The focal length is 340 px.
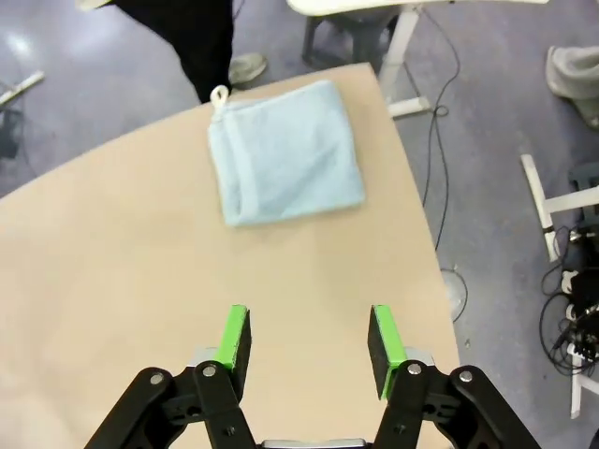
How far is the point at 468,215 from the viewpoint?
4.284 feet

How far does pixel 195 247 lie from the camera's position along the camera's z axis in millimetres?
446

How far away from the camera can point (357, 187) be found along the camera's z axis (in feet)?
1.378

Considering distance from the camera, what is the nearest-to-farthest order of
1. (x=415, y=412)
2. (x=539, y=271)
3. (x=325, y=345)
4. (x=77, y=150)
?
(x=415, y=412)
(x=325, y=345)
(x=539, y=271)
(x=77, y=150)

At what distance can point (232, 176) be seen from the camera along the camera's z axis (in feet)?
1.421

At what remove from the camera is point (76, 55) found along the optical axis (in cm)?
147.2

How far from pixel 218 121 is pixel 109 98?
4.571 ft

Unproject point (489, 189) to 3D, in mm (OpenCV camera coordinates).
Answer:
(814, -182, 1307)

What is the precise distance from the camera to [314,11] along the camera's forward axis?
48.2 centimetres

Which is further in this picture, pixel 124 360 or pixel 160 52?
pixel 160 52

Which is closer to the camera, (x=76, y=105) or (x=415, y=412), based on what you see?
(x=415, y=412)

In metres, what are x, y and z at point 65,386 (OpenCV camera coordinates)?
(-0.408, 0.270, 0.443)

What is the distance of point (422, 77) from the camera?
4.444 ft

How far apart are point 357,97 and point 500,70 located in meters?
1.406

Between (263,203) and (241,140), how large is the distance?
92 millimetres

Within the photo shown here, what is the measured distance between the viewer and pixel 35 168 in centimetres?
143.2

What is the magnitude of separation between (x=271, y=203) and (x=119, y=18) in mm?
1884

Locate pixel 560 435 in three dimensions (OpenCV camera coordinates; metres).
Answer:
(1.418, 1.116, 1.198)

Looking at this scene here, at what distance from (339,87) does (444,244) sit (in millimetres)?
1036

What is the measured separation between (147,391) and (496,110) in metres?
1.680

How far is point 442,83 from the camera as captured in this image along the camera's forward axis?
4.423 ft

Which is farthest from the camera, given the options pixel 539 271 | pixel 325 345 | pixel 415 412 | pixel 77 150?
pixel 77 150

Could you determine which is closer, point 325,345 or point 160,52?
point 325,345
